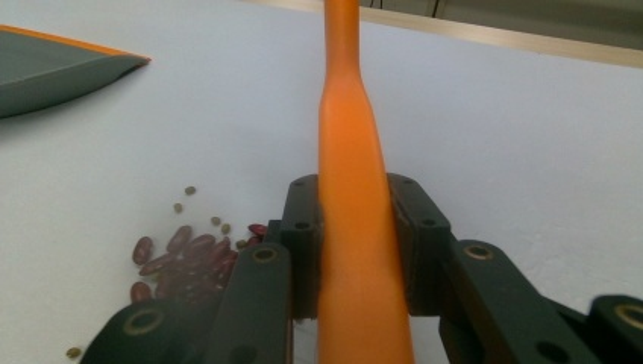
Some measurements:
Q1. Quick one: depth of the handle located at [349, 188]? In centimetres, please. Roughly is fine.
A1. 9 cm.

Q2. Quick one: depth of the beans located at [182, 254]? In centimetres, please. Roughly is fine.
A2. 16 cm.

Q3. Quick one: depth of the point at [563, 316]? In centimetres, please. Roughly is fine.
A3. 6 cm.

Q4. Quick one: depth of the point at [379, 313]? In centimetres, please. Roughly is fine.
A4. 7 cm.

Q5. Quick one: depth of the point at [593, 219]? In centimetres, please. Roughly is fine.
A5. 18 cm.

